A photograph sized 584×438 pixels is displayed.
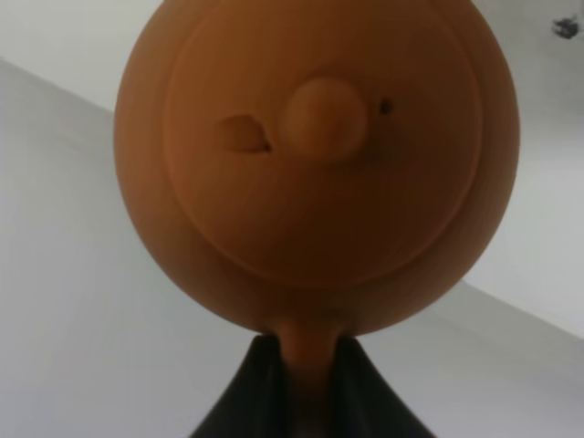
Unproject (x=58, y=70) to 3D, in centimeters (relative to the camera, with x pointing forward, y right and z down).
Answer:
(37.7, -15.6, -9.8)

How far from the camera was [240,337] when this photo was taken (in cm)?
38.5

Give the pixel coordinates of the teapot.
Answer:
(315, 155)

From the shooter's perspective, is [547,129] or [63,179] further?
[63,179]

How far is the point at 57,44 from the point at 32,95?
0.066 meters

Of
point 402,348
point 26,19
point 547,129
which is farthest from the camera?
point 402,348

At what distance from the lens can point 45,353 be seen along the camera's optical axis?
0.384 m

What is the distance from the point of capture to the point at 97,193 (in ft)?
1.263

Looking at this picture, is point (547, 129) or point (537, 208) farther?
point (537, 208)

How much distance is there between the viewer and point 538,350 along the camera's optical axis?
0.374 metres

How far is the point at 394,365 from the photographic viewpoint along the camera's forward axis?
37.9 centimetres

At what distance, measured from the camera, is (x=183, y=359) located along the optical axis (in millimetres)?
385

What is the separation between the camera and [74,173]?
384 mm

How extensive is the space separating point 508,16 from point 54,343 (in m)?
0.344

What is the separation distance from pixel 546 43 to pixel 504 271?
17.0 centimetres

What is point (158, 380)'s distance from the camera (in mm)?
385

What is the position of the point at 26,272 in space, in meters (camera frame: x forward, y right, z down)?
(0.385, -0.182, 0.038)

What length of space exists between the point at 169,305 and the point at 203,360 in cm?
4.5
